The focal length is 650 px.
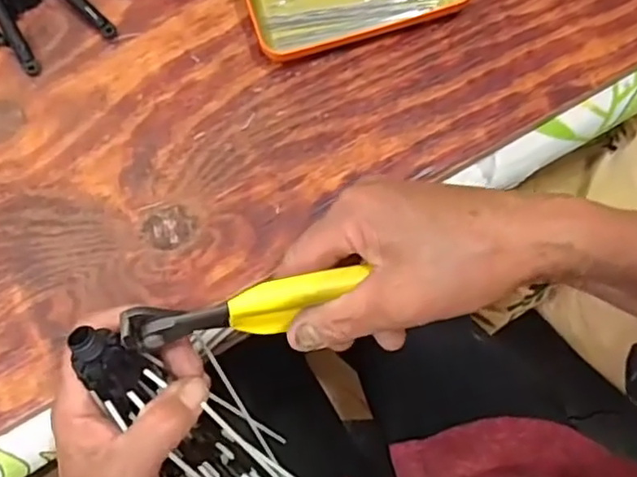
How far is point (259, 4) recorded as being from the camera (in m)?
0.429

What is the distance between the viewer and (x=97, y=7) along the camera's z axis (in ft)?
1.435

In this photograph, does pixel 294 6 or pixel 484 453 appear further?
pixel 484 453

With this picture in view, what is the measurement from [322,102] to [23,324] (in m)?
0.229

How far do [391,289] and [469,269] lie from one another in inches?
1.32

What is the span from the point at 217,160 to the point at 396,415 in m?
0.381

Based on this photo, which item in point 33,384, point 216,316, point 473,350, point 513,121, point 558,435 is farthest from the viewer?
point 473,350

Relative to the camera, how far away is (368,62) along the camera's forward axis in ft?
1.397

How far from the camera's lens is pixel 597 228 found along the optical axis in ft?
0.916

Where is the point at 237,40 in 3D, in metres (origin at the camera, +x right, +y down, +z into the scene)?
(-0.054, -0.133, 0.430)

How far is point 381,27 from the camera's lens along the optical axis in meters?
0.429

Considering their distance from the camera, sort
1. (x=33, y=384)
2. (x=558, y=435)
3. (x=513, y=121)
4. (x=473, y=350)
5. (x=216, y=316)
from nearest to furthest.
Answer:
(x=216, y=316), (x=33, y=384), (x=513, y=121), (x=558, y=435), (x=473, y=350)

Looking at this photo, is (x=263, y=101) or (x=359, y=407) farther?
(x=359, y=407)

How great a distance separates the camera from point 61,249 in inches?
15.54

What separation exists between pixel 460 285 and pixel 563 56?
230mm

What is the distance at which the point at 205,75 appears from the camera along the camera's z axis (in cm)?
42.3

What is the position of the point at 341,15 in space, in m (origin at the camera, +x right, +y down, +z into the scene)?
(0.015, -0.150, 0.430)

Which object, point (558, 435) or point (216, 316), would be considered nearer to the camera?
point (216, 316)

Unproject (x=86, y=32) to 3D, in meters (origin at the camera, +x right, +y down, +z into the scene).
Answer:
(-0.159, -0.142, 0.436)

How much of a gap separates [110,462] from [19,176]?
0.199 m

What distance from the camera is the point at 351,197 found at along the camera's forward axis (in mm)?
297

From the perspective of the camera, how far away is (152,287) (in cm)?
38.7

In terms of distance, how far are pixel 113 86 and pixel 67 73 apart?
3.4cm
